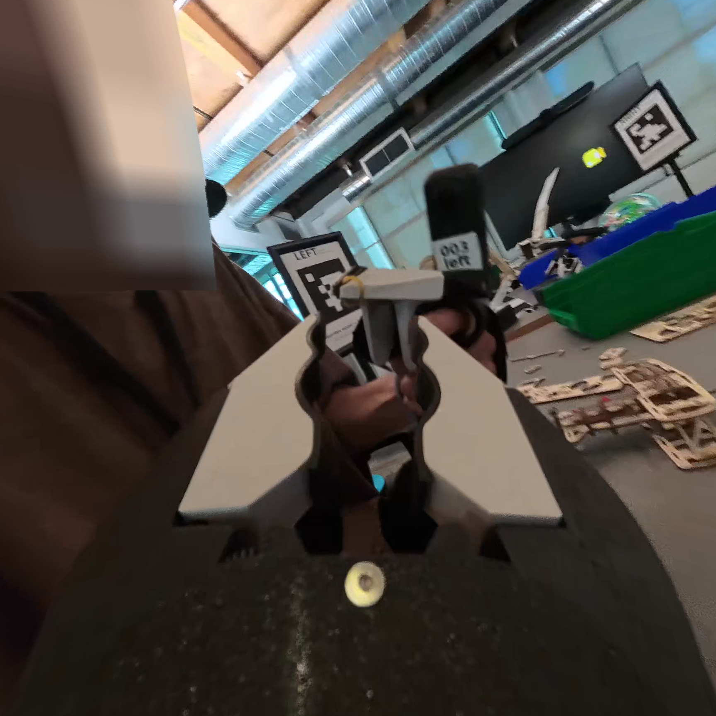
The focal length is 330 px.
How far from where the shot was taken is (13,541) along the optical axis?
164 millimetres

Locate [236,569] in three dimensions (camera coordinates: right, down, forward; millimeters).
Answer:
(-18, 32, 52)

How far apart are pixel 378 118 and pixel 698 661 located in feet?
13.588

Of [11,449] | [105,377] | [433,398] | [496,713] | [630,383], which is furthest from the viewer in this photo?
[630,383]

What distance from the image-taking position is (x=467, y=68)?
4.247 meters

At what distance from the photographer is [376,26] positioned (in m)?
2.464

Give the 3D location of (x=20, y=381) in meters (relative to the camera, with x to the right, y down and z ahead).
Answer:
(-0.190, 0.013, 0.198)

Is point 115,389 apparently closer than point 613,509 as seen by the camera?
No

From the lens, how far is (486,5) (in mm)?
2697

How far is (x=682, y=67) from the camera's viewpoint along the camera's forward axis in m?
3.869

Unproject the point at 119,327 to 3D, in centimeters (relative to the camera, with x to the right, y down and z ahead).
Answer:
(-17.9, -2.3, 26.2)

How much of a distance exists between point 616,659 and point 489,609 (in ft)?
0.051

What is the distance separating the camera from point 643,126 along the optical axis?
4.807 ft

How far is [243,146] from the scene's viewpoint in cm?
297.5

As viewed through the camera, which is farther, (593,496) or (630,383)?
(630,383)

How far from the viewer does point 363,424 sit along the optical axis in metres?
0.410

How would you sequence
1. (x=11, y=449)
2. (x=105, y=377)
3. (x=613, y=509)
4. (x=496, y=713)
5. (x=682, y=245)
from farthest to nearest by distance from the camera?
1. (x=682, y=245)
2. (x=105, y=377)
3. (x=11, y=449)
4. (x=613, y=509)
5. (x=496, y=713)

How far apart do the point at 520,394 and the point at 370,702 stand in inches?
2.85

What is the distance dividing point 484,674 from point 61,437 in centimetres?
24.0

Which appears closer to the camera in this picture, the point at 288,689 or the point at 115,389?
the point at 288,689

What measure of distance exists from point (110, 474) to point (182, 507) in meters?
0.183

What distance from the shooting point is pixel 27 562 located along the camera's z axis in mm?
164

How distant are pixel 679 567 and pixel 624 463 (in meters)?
0.111
